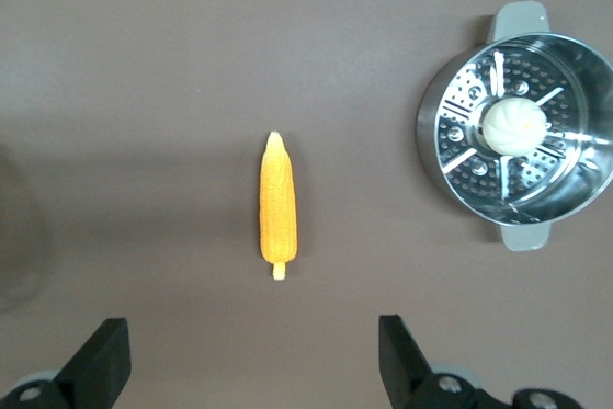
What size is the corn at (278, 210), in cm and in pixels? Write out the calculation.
Real span ≈ 20.6 cm
Edge pixels: (278, 134), (278, 280)
Span in pixels = 280 - 134 = 146 px
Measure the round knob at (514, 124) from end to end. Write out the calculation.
Real span ≈ 7.6 cm
Edge pixels: (514, 98), (514, 156)
Span in pixels = 156 - 98 = 58 px
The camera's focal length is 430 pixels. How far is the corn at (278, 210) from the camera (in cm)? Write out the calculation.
Depth = focal length × real span / span in pixels = 430 × 20.6 / 146 = 60.7 cm
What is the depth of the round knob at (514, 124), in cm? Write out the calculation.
Depth = focal length × real span / span in pixels = 430 × 7.6 / 58 = 56.3 cm
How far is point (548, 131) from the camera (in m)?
0.583
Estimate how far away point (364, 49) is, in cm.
57.6
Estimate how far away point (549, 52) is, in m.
0.539
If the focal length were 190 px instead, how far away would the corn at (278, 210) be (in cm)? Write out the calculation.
Depth = focal length × real span / span in pixels = 190 × 20.6 / 146 = 26.8 cm
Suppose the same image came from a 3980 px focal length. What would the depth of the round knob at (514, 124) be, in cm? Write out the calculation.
Depth = focal length × real span / span in pixels = 3980 × 7.6 / 58 = 521.5 cm
